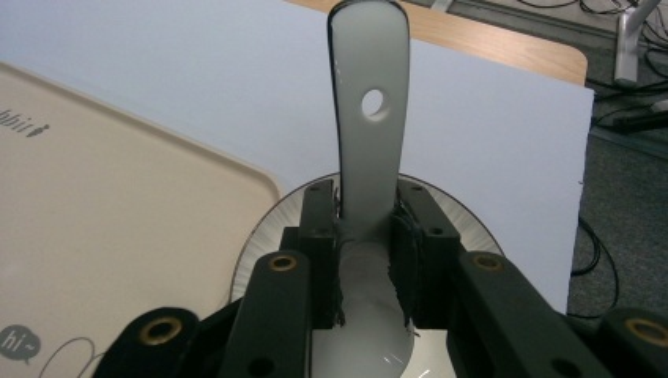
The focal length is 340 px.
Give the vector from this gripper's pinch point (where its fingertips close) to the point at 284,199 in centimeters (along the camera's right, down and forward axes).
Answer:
(-4.4, 0.1, 13.5)

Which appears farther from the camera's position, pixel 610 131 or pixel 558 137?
pixel 610 131

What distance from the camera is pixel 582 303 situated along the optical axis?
93.1cm

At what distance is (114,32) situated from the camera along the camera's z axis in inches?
15.68

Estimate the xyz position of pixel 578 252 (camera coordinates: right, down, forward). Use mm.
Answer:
(725, 190, 1003)

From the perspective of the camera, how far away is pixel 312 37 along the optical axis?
39.5 cm

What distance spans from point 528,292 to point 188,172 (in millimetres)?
284

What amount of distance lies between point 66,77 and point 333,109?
0.933 feet

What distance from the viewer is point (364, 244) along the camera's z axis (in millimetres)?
96

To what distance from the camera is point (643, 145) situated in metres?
1.216

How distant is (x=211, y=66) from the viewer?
36.8cm

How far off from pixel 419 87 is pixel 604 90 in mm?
1439

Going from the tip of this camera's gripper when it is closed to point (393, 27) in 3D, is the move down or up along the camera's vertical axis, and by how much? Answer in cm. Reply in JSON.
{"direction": "up", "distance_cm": 4.2}

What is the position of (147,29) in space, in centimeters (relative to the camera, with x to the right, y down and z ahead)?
(-22.0, -18.9, 40.2)

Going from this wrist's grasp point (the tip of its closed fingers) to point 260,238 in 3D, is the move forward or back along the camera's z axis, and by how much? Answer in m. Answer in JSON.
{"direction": "forward", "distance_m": 0.125}

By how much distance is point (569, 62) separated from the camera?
40.9cm

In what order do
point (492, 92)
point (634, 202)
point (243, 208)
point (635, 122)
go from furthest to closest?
point (635, 122) > point (634, 202) > point (492, 92) > point (243, 208)

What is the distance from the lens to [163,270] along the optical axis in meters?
0.250

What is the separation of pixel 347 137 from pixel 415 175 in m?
0.223

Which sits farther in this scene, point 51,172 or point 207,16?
point 207,16

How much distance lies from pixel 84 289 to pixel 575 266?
115.7cm

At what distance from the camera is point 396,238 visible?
0.091 metres

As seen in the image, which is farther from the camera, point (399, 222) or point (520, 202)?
point (520, 202)

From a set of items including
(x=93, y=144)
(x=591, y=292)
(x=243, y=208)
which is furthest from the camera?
(x=591, y=292)

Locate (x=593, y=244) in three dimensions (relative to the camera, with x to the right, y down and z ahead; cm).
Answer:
(77.7, 16.9, 101.7)

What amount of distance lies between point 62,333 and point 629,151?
5.187ft

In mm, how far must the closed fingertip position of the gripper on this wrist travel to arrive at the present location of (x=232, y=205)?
189
